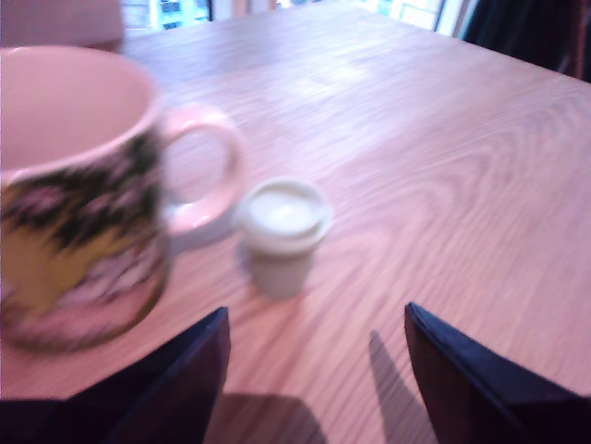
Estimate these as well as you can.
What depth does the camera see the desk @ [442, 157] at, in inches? 11.0 inches.
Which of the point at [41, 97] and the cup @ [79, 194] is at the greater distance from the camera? The point at [41, 97].
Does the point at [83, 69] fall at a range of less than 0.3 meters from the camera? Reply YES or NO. YES.
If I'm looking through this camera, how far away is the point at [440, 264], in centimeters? 20.2 centimeters.
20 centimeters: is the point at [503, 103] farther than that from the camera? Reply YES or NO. YES.
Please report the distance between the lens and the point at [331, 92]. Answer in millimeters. 347 millimeters.
